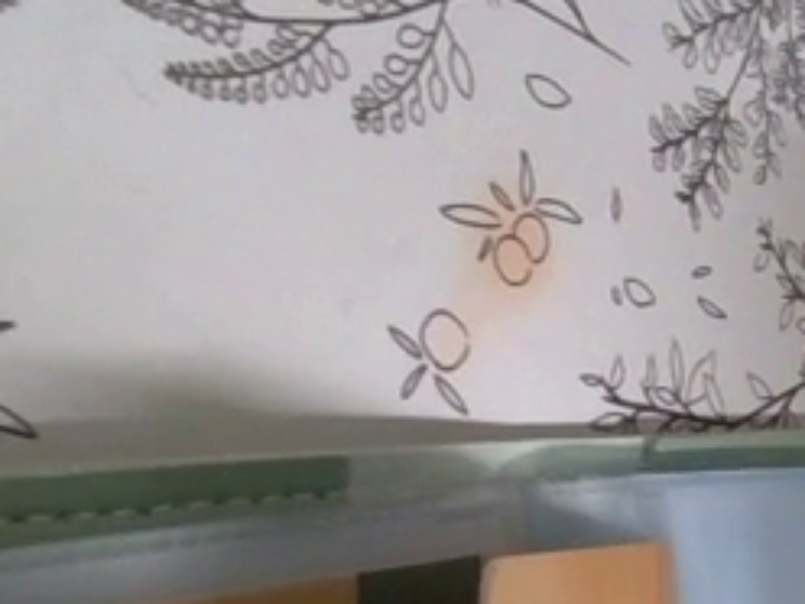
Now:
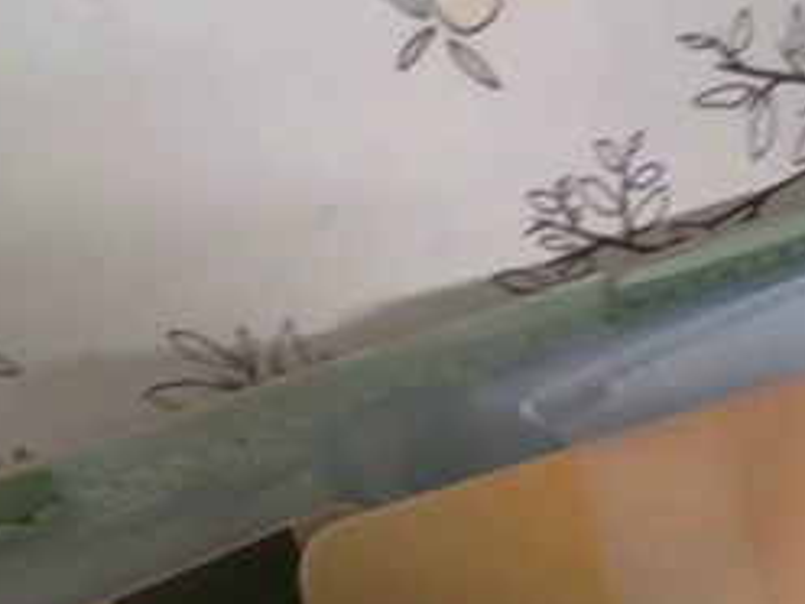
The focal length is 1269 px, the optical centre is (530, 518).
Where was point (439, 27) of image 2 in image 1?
[429, 365]
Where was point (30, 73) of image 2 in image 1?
[146, 395]
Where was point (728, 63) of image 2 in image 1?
[610, 396]
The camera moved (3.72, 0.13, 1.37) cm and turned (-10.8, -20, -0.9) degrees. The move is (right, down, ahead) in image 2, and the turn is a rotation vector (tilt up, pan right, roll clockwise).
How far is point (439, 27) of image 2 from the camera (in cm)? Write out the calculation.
Same point in image 1: (429, 365)
Lens distortion: small
With the camera's turn undone = (429, 365) rotated by (10.8, 20, 0.9) degrees = (892, 103)
Parallax in x = 892 - 439 = 453 px
Pixels from centre = 892 - 530 = 362 px
Depth = (focal length * move right - pixels from centre * move ahead) / parallax = (1269 * 3.72 - 362 * 1.37) / 453 = (4720.68 - 495.94) / 453 = 4224.74 / 453 = 9.3 cm
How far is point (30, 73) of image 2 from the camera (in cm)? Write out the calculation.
Same point in image 1: (146, 395)
Lens distortion: small
With the camera's turn undone = (146, 395) rotated by (10.8, 20, 0.9) degrees = (600, 152)
Parallax in x = 600 - 30 = 570 px
Pixels from centre = 600 - 530 = 70 px
Depth = (focal length * move right - pixels from centre * move ahead) / parallax = (1269 * 3.72 - 70 * 1.37) / 570 = (4720.68 - 95.9) / 570 = 4624.78 / 570 = 8.1 cm
